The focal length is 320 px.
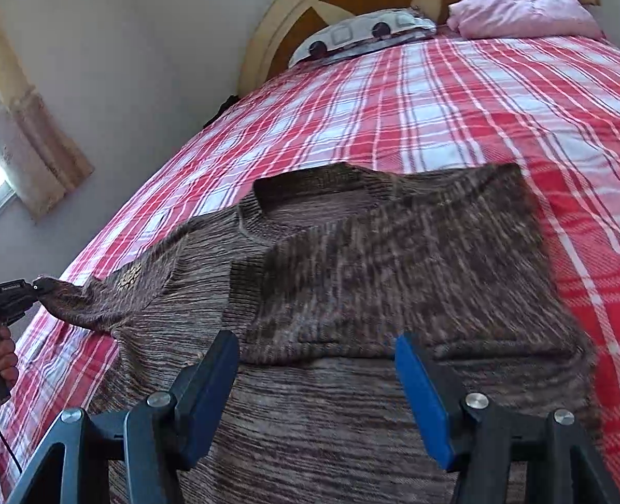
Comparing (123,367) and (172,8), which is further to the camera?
(172,8)

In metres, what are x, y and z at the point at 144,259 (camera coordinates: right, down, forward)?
(-0.246, 0.011, 0.428)

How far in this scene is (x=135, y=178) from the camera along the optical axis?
157.7cm

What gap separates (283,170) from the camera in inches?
17.57

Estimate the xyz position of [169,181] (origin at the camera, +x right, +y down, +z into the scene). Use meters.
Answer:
(-0.354, -0.178, 0.734)

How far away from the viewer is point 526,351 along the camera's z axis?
130mm

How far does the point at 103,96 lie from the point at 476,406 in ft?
6.60

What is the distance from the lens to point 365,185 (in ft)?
1.03

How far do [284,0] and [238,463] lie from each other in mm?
1835

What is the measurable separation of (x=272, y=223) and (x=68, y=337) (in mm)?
374

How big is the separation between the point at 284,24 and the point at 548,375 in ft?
5.98

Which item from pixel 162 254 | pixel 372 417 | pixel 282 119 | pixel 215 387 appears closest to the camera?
pixel 215 387

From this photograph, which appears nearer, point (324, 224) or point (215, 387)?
point (215, 387)

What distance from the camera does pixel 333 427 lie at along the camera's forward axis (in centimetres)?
15.5

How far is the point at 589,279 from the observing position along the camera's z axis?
144 millimetres

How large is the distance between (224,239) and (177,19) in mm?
2010

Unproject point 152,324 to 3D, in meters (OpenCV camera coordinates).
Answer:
(-0.163, 0.074, 0.294)

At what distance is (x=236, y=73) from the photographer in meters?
1.70

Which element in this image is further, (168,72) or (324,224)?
(168,72)

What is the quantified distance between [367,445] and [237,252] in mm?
238

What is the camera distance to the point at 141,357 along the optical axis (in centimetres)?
26.2

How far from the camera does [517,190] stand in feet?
0.69

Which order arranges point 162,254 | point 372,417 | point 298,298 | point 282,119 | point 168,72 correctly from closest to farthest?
point 372,417 → point 298,298 → point 162,254 → point 282,119 → point 168,72
